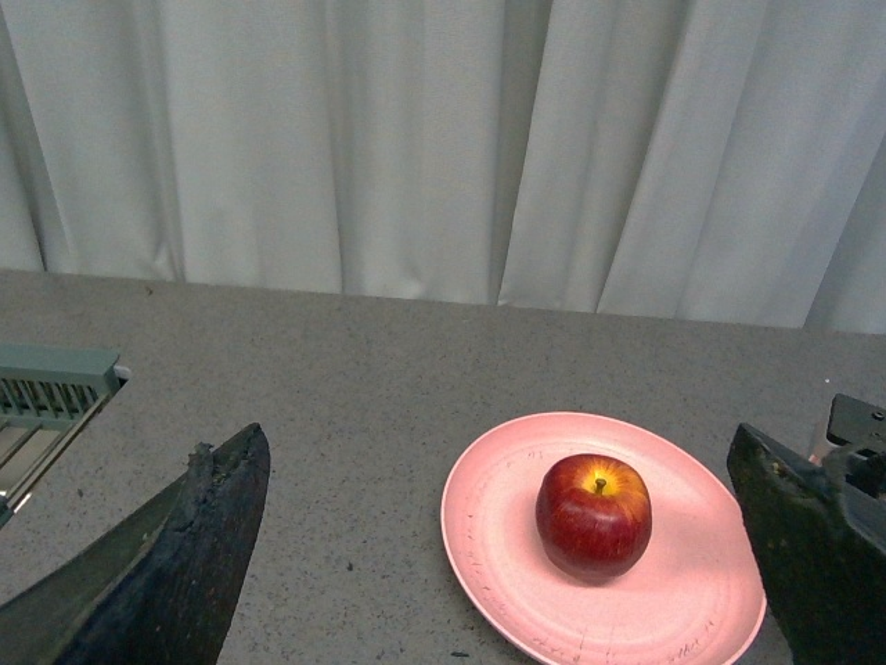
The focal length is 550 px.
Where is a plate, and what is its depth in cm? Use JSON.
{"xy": [499, 556], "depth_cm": 39.6}
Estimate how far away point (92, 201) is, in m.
0.669
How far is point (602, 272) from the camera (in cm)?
68.6
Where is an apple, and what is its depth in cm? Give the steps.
Pixel: (594, 517)
Edge pixels: (585, 572), (602, 455)
Size in the image = sqrt((602 - 585)^2 + (572 - 455)^2) = 118 px
True size: about 7.8 cm
Distance = focal length * true size / size in the image = 550 * 7.8 / 118 = 36.4 cm
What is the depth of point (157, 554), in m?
0.067
